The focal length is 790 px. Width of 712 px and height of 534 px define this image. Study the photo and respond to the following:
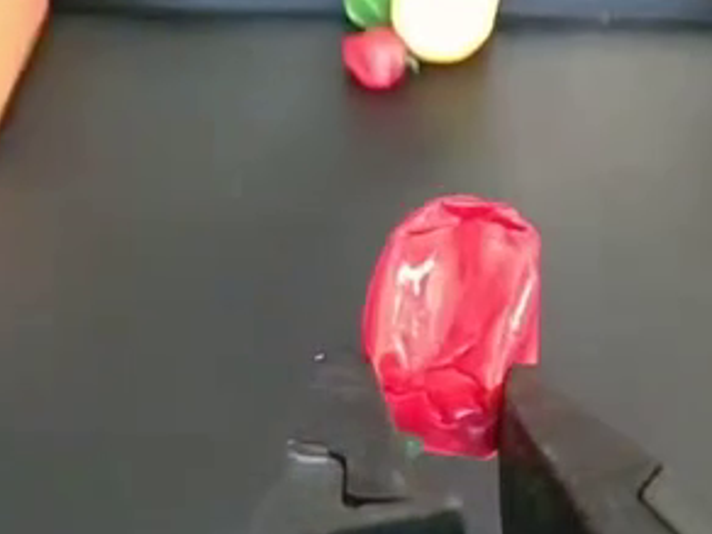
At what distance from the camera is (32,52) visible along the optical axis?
0.465m

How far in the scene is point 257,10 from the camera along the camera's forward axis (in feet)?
1.622

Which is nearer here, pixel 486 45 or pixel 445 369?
pixel 445 369

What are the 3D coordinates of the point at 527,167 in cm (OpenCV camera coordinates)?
(8.1, -4.7, 37.0)

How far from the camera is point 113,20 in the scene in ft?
1.619

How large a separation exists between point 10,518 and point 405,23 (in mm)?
303

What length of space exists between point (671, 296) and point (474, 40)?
19.4cm

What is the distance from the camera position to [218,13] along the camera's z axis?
496 mm

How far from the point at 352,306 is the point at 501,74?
19.1cm

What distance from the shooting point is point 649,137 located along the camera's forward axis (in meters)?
0.385

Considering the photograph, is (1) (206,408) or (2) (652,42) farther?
(2) (652,42)

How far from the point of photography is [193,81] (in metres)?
0.438

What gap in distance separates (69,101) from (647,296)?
0.307m

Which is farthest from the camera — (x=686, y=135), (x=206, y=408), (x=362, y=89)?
(x=362, y=89)

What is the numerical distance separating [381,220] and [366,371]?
254 mm

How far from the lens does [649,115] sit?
1.311ft

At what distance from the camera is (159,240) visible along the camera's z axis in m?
0.341

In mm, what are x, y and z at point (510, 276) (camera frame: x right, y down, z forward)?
(21, 1, 107)

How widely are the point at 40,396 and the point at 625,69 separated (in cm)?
33.8

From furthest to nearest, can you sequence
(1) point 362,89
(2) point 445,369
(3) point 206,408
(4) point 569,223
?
(1) point 362,89 → (4) point 569,223 → (3) point 206,408 → (2) point 445,369

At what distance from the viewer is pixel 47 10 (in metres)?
0.502

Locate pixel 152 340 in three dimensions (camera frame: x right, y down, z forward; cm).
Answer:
(-7.5, 2.7, 30.0)

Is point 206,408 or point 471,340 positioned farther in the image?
point 206,408
